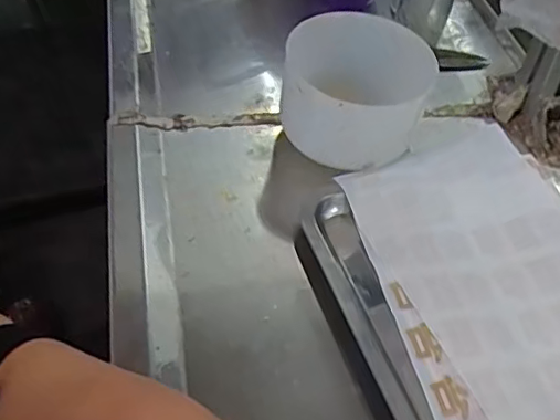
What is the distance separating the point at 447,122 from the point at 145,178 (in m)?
0.278

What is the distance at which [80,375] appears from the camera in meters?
0.292

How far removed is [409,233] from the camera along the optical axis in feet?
1.624

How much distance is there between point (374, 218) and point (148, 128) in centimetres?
20.6

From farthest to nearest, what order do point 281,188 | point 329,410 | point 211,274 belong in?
point 281,188 → point 211,274 → point 329,410

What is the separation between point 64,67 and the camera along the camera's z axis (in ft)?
4.595

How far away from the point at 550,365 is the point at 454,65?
33.1cm

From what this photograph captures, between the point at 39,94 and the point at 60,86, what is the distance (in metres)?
0.056

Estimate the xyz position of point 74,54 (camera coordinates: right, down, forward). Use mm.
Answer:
(-434, -328, 1376)

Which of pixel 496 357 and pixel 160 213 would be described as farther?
pixel 160 213

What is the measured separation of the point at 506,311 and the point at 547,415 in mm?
78

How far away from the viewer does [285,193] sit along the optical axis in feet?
1.716

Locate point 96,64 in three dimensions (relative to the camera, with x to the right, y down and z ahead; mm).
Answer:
(-378, -300, 1344)

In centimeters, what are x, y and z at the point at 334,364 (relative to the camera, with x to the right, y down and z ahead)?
(3.5, 9.9, 42.3)

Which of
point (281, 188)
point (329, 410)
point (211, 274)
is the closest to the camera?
point (329, 410)

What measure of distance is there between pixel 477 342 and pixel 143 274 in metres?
0.236

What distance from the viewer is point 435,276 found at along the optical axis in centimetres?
47.8

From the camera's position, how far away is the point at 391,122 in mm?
490

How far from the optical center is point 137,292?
459mm

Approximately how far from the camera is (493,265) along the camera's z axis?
1.602ft

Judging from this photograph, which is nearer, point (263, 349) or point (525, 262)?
point (263, 349)

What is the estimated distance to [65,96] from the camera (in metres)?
1.407
